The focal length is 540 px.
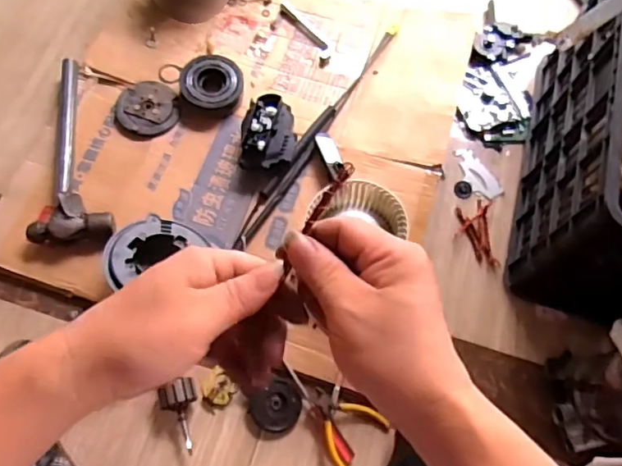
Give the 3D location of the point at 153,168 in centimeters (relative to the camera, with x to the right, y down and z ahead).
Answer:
(-25.3, -10.4, 86.3)

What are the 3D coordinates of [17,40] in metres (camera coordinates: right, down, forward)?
(-0.522, -0.342, 0.943)

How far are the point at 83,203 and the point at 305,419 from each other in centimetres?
45.1

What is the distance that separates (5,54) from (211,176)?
0.442 m

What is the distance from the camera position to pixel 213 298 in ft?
0.944

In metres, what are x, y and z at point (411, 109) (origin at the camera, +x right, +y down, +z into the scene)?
(0.168, -0.208, 0.922)

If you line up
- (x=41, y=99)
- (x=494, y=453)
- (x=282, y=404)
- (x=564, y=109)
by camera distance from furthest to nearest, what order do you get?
(x=41, y=99), (x=564, y=109), (x=282, y=404), (x=494, y=453)

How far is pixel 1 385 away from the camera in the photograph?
0.860 feet

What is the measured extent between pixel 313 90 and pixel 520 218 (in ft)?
1.329

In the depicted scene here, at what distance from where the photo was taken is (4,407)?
26.6cm

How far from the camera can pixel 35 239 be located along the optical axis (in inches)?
31.08

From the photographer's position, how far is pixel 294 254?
1.007ft

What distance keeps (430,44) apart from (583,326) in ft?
1.735

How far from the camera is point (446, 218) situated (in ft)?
2.893

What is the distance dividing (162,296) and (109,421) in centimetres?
54.2

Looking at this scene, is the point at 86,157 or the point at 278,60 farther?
the point at 278,60

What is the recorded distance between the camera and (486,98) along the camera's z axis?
965 mm

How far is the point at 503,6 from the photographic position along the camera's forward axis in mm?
1044

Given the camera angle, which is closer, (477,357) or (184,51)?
(477,357)

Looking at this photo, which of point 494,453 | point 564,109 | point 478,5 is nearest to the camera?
point 494,453

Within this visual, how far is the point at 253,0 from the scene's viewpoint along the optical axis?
3.356 feet

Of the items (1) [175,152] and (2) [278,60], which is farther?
(2) [278,60]

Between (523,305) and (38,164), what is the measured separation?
30.79 inches
